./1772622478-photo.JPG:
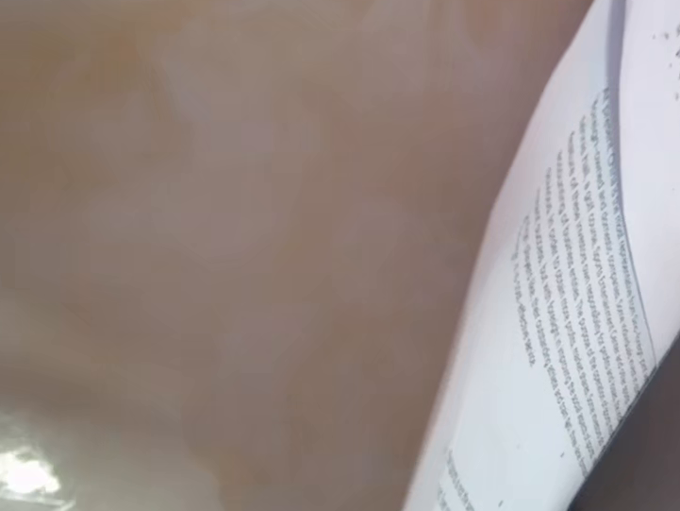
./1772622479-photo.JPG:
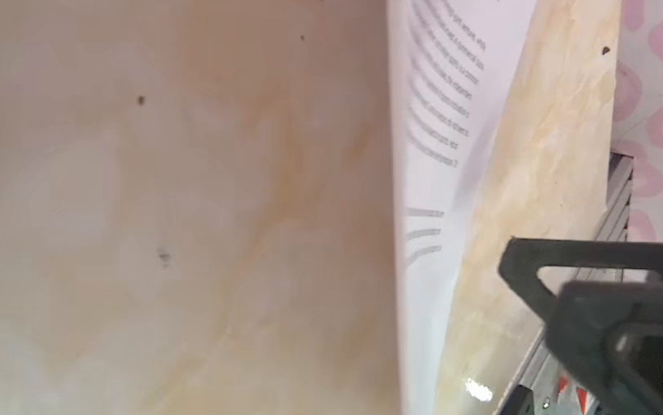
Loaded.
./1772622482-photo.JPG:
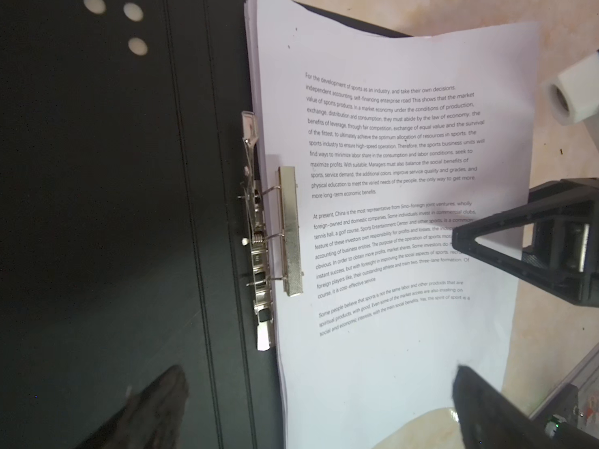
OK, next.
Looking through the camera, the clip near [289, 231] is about 0.155 meters away.
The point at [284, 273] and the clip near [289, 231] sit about 0.023 meters from each other.
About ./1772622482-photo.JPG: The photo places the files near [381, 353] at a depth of 0.222 meters.
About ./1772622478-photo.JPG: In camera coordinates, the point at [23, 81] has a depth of 0.098 meters.
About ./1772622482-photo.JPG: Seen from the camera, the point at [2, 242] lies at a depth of 0.125 meters.
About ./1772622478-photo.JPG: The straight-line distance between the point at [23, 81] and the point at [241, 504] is 0.082 meters.
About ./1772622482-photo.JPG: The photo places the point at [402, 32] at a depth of 0.217 meters.
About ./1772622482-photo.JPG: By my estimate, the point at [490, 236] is 0.212 meters from the camera.
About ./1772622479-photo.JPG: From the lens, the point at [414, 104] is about 0.187 meters away.
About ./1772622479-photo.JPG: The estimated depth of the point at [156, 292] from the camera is 0.132 meters.
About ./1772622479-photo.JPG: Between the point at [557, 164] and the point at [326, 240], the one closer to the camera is the point at [326, 240].
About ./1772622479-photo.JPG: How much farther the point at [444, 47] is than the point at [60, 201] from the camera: 0.080 meters.
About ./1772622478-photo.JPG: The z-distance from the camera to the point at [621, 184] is 0.167 meters.
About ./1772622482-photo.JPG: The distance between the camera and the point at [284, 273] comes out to 0.158 meters.
